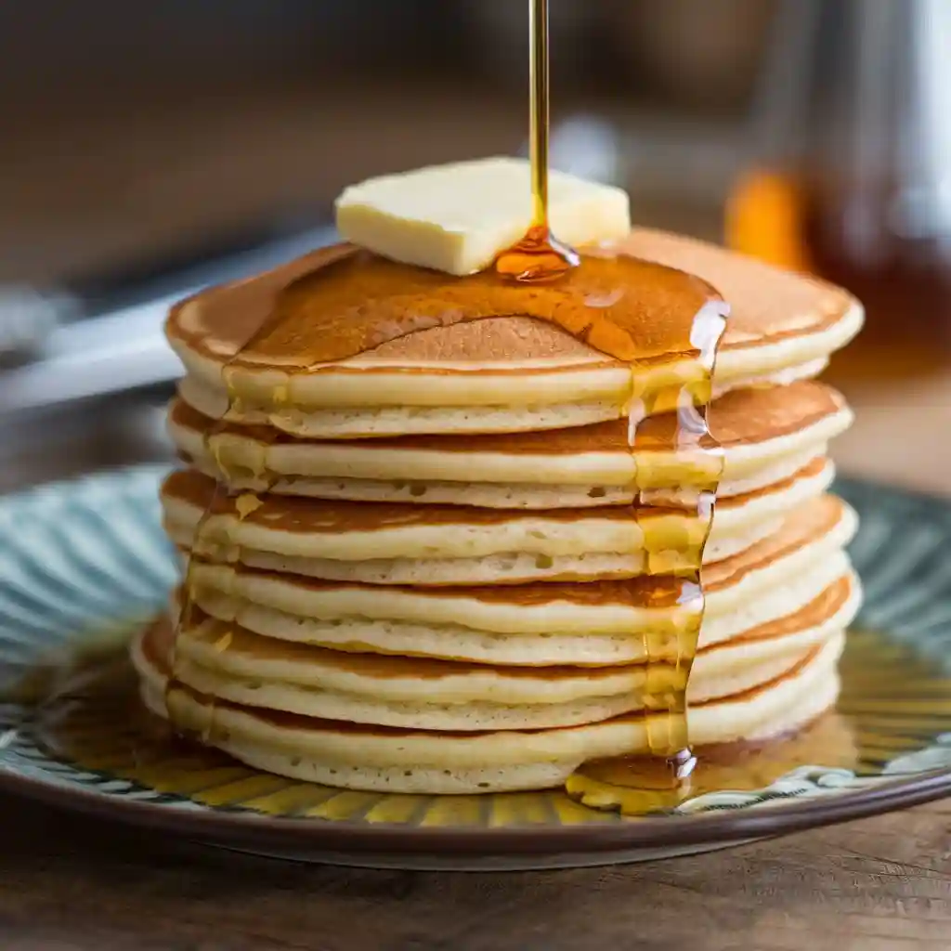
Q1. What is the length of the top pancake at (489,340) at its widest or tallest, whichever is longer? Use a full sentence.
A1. In real life, the top pancake at (489,340) is about 107 mm long.

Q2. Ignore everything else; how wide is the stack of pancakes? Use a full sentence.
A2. From the image, the width of the stack of pancakes is estimated at 102 mm.

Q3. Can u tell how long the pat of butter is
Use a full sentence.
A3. The length of the pat of butter is about 49 mm.

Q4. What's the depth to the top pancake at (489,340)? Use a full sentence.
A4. Relative to the camera, the top pancake at (489,340) sits at a depth of 397 mm.

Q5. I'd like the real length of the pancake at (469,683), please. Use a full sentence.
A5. Judging from the image, the pancake at (469,683) is about 111 mm long.

